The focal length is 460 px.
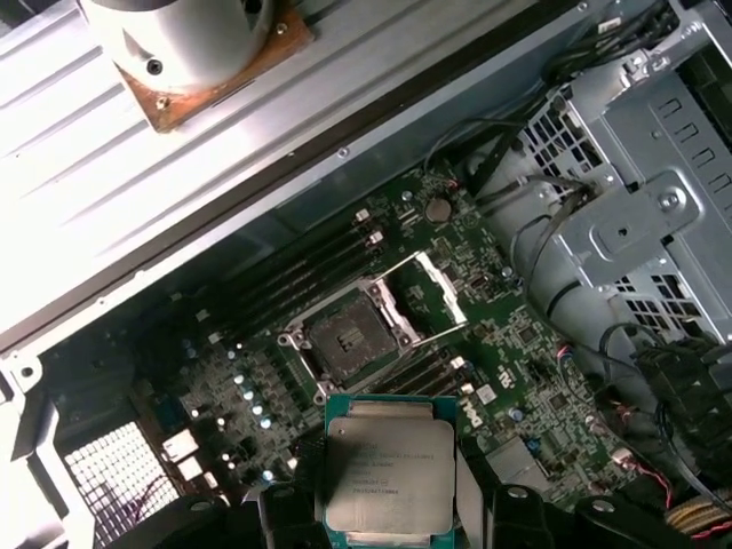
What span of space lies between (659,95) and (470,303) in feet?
0.618

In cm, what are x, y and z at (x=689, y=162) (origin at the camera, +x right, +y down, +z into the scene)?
(20.5, -7.3, 28.3)

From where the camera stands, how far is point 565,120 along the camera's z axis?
0.305 m

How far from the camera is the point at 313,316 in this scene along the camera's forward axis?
1.197 feet

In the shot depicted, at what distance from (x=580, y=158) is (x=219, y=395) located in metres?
0.325

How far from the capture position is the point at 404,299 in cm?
36.6

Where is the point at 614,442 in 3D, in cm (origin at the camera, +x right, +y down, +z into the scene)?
(20.0, 13.0, 35.8)

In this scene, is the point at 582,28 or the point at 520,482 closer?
the point at 582,28

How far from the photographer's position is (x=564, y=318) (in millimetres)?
374

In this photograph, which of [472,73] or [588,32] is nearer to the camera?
[472,73]

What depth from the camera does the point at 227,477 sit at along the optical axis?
0.355 metres

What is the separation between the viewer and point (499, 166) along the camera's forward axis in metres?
0.386

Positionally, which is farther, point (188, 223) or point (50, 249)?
point (50, 249)

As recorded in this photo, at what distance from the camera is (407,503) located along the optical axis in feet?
0.491

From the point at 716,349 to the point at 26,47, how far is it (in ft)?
1.939

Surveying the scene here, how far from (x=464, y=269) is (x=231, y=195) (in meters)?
0.209

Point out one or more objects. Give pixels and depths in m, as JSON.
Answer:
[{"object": "empty socket", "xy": [343, 334], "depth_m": 0.364}, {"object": "cpu", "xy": [388, 470], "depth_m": 0.151}]

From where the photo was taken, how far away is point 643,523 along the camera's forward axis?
98 millimetres
